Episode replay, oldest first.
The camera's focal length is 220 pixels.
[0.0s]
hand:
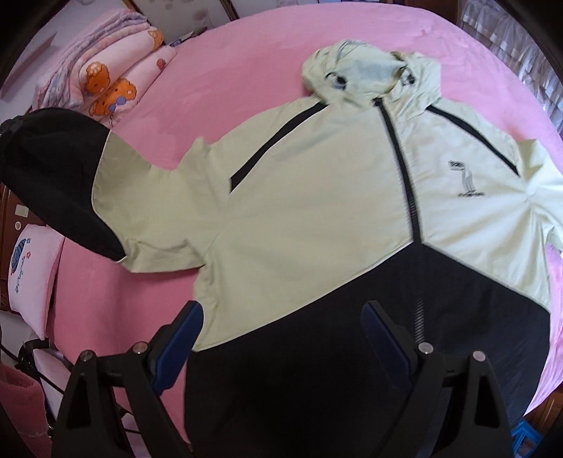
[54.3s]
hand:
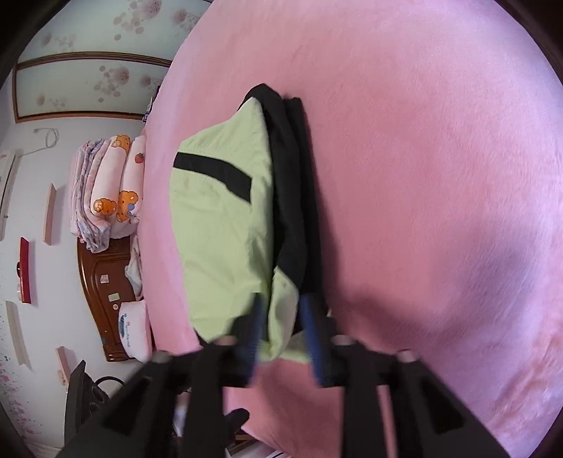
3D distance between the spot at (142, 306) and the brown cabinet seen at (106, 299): 42cm
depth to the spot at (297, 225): 17cm
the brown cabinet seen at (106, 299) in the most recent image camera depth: 105cm
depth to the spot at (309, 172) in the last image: 19cm
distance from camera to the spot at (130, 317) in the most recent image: 94cm
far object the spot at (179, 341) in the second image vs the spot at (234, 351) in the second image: the spot at (179, 341) in the second image
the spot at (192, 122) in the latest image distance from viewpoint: 43cm
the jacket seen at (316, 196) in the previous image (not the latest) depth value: 24cm
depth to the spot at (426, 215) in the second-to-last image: 20cm
